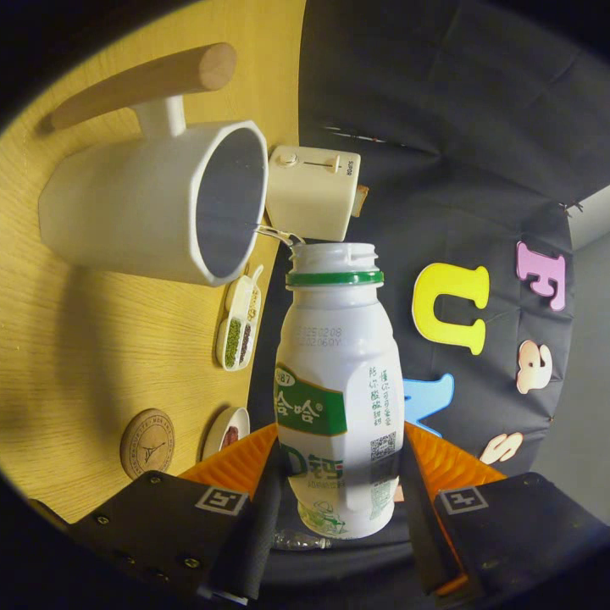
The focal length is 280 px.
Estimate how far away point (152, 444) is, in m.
0.210
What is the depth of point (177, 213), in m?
0.070
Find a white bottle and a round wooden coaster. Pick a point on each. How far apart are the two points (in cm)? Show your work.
White bottle: pixel (337, 388), depth ≈ 9.3 cm
Round wooden coaster: pixel (149, 430), depth ≈ 20.8 cm
Gap in the image plane ≈ 22.5 cm
Depth gap = 20.8 − 9.3 = 11.5 cm
Distance = √(gap in the image plane² + depth gap²) = √(22.5² + 11.5²) = 25.3 cm
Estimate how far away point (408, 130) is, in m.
0.790
